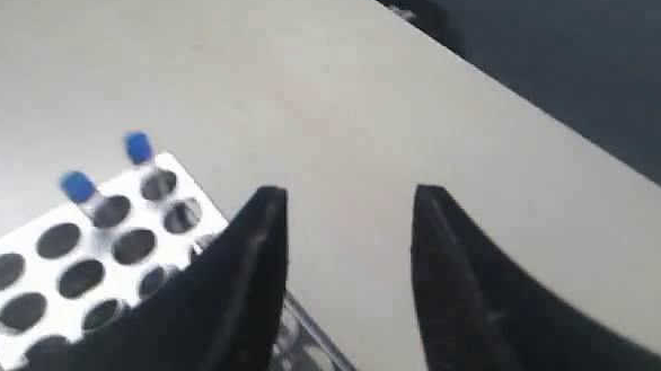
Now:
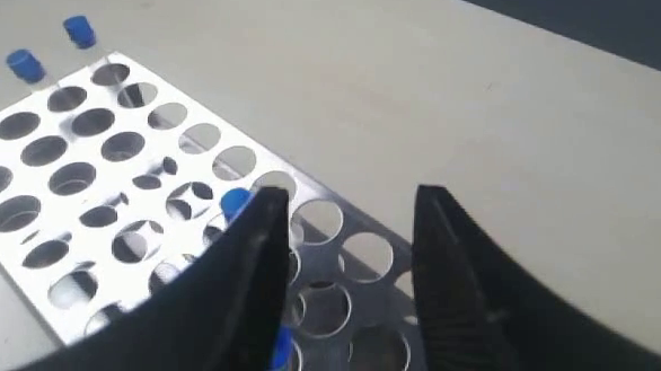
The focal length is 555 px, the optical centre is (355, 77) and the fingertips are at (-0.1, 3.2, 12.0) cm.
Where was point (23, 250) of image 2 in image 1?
out of view
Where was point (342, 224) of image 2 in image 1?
out of view
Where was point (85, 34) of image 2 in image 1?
[142, 152]
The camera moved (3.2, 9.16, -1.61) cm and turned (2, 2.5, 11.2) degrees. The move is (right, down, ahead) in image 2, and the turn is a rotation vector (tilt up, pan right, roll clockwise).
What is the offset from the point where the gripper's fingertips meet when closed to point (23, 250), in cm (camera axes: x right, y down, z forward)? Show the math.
Same point in image 1: out of view, so can't triangulate
Depth ~ 22.7 cm
Right of the camera ~ -13.4 cm
Down from the camera ~ 7.0 cm
From the fingertips = (right, down, depth) - fingertips = (-13.4, 7.0, 22.7) - (-0.1, 3.2, 12.0) = (-13.3, 3.8, 10.7) cm
Between the fingers? no
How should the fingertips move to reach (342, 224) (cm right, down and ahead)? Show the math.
Same point in image 1: out of view, so can't triangulate
Depth ~ 23.1 cm
Right of the camera = (x - centre x) * depth / focal length = (342 - 355) * 23.1 / 555 = -0.5 cm
Down from the camera = (y - centre y) * depth / focal length = (224 - 77) * 23.1 / 555 = 6.1 cm
From the fingertips = (right, down, depth) - fingertips = (-0.5, 6.1, 23.1) - (-0.1, 3.2, 12.0) = (-0.4, 2.9, 11.1) cm
Between the fingers? no
